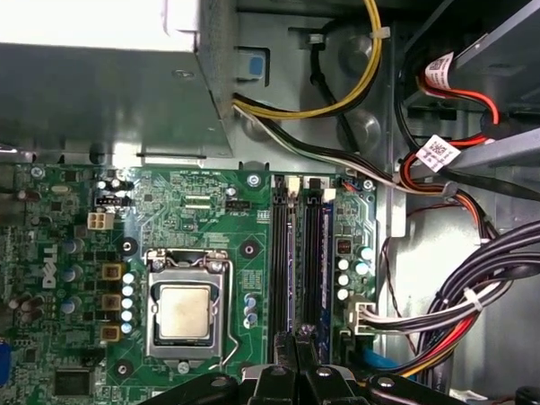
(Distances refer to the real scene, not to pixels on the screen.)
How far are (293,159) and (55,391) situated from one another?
0.204m

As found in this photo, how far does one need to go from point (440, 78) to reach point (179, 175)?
6.09 inches

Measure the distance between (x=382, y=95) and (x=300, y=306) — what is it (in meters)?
0.150

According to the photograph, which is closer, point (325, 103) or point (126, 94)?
point (126, 94)

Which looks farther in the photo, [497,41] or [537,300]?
[537,300]

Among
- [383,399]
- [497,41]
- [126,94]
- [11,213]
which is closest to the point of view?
[383,399]

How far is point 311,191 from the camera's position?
0.705ft

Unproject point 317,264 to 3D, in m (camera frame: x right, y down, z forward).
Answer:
(0.029, 0.037, 0.215)

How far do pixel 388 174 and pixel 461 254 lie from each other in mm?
85

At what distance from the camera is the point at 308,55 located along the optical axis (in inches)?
9.47

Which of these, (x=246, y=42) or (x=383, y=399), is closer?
(x=383, y=399)

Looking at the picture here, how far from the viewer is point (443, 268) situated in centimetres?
24.5

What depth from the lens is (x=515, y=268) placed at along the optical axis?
0.168 meters

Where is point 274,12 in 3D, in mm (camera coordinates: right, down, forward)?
(3, -129, 241)

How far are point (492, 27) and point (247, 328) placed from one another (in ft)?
0.655

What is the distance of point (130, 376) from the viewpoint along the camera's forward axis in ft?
0.706

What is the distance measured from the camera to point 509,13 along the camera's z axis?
0.139 metres

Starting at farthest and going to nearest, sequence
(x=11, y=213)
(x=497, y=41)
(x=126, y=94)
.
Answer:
(x=11, y=213), (x=497, y=41), (x=126, y=94)

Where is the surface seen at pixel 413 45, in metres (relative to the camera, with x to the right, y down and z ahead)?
(0.090, -0.098, 0.221)

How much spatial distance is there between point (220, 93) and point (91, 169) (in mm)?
127

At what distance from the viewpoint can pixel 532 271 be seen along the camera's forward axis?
0.161m

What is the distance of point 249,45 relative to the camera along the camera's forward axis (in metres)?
0.239

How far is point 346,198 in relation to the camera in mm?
227
